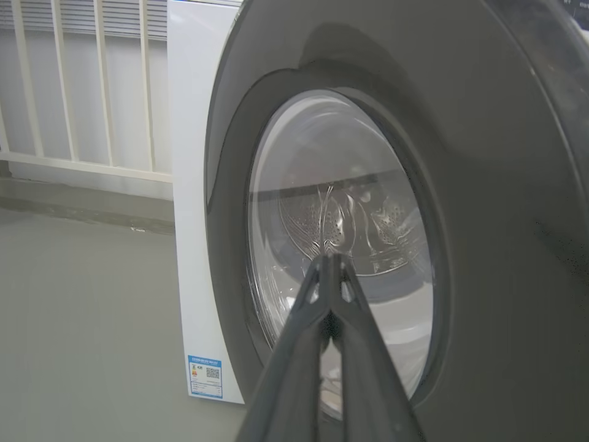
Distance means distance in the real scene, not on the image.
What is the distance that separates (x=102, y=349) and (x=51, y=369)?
0.321 ft

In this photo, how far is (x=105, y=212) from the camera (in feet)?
4.164

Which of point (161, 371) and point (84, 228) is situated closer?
point (161, 371)

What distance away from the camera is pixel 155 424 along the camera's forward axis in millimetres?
594

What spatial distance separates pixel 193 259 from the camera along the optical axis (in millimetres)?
505

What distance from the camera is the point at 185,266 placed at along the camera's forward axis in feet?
1.680

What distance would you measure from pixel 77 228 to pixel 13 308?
46.1 centimetres

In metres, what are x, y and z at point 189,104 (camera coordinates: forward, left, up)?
(0.412, 0.138, 0.156)

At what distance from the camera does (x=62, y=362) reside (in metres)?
0.707

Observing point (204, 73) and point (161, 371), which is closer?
point (204, 73)

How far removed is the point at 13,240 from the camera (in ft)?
3.756

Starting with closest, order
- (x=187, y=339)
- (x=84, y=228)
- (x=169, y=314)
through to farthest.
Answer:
1. (x=187, y=339)
2. (x=169, y=314)
3. (x=84, y=228)

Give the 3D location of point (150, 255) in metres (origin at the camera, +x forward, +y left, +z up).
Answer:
(1.104, 0.495, -0.121)

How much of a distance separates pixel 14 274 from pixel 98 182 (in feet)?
1.743

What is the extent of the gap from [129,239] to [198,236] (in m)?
0.846

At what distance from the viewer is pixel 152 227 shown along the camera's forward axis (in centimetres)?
123.6

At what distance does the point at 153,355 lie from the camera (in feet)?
2.448
